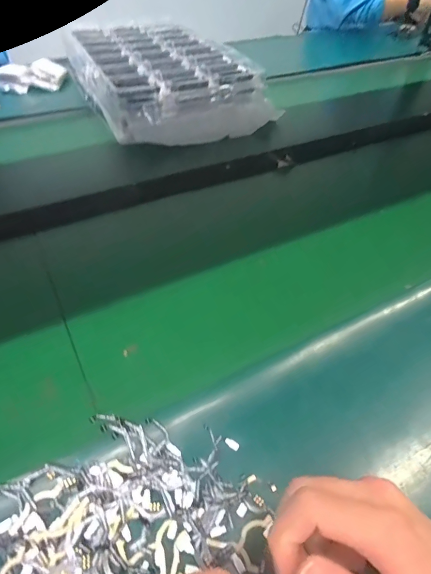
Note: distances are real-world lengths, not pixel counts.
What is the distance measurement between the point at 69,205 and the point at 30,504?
0.390 metres

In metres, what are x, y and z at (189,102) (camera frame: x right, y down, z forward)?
(-0.047, -0.327, 0.658)

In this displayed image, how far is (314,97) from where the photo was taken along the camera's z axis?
3.832 feet

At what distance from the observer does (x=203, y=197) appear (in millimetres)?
589

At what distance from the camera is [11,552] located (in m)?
0.236

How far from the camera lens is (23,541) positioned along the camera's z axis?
240 millimetres

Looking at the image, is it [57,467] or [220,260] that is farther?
[220,260]

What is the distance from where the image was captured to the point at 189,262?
24.65 inches

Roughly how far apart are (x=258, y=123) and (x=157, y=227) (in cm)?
28.7

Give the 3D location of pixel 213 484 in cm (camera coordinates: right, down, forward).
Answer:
(-0.2, 14.5, 27.1)

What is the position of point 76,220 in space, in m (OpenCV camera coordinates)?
(-0.202, -0.096, 0.539)

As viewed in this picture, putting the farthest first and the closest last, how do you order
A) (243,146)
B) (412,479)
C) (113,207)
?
(243,146) → (113,207) → (412,479)

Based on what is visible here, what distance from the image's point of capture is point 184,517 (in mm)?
254

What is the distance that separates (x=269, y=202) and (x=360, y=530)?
487 millimetres

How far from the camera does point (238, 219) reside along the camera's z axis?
0.606m

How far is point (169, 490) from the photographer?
0.264 metres

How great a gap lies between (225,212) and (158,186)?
0.113 meters

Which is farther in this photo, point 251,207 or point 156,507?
point 251,207

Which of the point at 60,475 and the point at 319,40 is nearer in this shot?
the point at 60,475

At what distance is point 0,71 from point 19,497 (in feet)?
2.874

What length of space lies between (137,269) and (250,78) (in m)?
0.413

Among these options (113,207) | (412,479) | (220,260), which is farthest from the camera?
(220,260)

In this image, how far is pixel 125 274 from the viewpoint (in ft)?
1.941
